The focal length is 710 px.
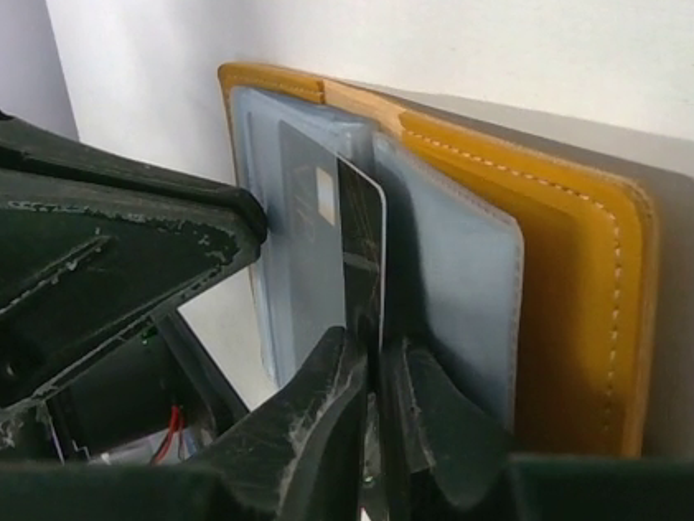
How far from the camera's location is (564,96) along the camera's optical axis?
10.1 centimetres

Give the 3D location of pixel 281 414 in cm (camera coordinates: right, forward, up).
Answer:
(-0.9, 9.5, -2.0)

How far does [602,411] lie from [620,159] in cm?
3.6

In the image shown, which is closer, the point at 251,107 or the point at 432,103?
the point at 432,103

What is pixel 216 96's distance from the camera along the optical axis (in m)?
0.24

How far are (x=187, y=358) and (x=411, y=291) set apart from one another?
0.29 meters

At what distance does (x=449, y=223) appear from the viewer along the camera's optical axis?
0.387 ft

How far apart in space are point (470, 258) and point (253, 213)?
0.09m

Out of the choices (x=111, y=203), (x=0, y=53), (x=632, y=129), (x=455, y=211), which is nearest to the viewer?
(x=632, y=129)

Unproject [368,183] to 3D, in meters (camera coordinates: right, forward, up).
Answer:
(0.004, 0.136, 0.015)

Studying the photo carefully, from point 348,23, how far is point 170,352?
0.31m

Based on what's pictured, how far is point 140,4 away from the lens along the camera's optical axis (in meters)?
0.30

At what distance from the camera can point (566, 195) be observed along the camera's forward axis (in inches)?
3.82

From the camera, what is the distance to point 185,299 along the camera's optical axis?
7.22 inches

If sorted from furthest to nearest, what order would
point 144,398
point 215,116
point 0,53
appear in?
1. point 0,53
2. point 144,398
3. point 215,116

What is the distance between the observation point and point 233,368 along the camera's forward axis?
1.116 ft

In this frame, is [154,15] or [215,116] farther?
[154,15]

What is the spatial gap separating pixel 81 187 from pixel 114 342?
41 mm

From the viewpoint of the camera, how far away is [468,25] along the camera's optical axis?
0.380ft

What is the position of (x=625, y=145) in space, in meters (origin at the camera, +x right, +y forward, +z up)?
(0.038, 0.093, 0.015)

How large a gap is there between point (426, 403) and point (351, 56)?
0.09 metres

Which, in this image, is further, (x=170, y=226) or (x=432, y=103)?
(x=170, y=226)

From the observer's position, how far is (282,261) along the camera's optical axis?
190 millimetres
